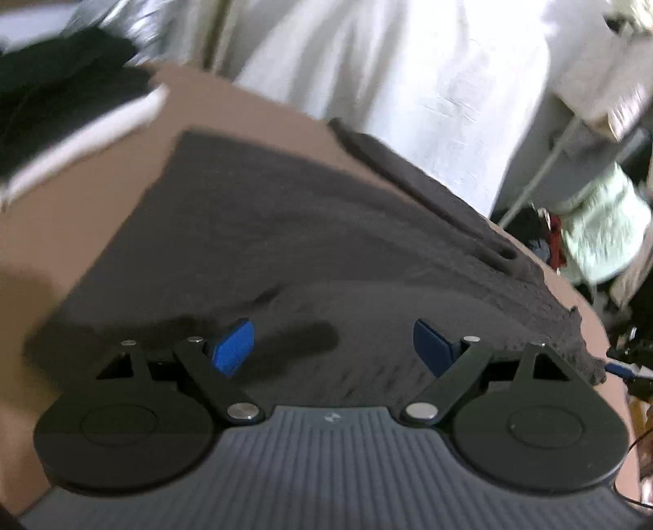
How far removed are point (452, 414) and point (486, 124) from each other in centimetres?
76.3

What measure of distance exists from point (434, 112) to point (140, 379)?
0.746 metres

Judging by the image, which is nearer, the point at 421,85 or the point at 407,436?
the point at 407,436

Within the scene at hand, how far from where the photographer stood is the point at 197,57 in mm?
837

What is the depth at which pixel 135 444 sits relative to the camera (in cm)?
4.7

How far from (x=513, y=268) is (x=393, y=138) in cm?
43.9

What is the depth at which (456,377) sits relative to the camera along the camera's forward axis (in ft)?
0.253

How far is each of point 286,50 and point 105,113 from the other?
607 mm

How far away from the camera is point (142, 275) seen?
7.83 inches

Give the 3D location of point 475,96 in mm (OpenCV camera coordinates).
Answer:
(348, -413, 595)

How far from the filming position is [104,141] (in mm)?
254

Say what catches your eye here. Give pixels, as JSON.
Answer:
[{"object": "sweater", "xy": [265, 245]}]

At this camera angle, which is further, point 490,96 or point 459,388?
point 490,96

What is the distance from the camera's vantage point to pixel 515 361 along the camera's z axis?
0.081 m

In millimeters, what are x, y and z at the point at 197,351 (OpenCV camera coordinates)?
(-43, 27, 91)

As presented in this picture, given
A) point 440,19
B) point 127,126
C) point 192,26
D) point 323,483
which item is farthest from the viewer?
point 192,26

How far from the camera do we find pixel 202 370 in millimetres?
80

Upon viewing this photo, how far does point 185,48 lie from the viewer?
0.783 metres
